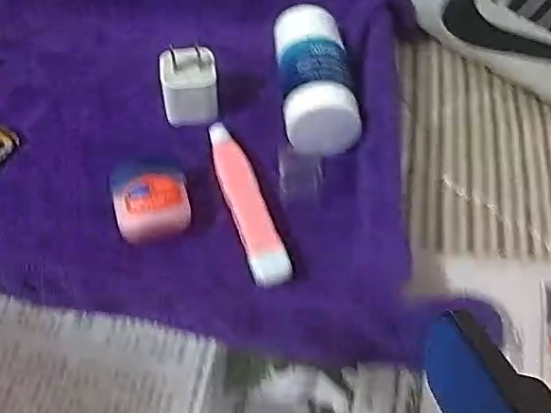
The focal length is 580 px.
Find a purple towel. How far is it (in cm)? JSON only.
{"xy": [76, 38], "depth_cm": 36.0}
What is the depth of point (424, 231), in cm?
25.8
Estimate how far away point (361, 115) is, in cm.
28.1
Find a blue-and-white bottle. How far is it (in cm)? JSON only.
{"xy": [314, 80], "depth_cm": 27.3}
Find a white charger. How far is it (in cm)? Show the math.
Pixel: (189, 87)
Edges: (186, 47), (190, 126)
Span in the image = √((190 - 186)² + (126 - 47)²) = 79 px
Real span ≈ 4.1 cm
Depth = focal length × real span / span in the image = 580 × 4.1 / 79 = 30.1 cm
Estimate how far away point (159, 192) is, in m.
0.257
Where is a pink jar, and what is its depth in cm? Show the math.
Pixel: (151, 203)
Edges: (144, 164), (157, 237)
Span in the image = √((157 - 144)² + (237 - 164)²) = 74 px
Real span ≈ 3.3 cm
Depth = focal length × real span / span in the image = 580 × 3.3 / 74 = 25.9 cm
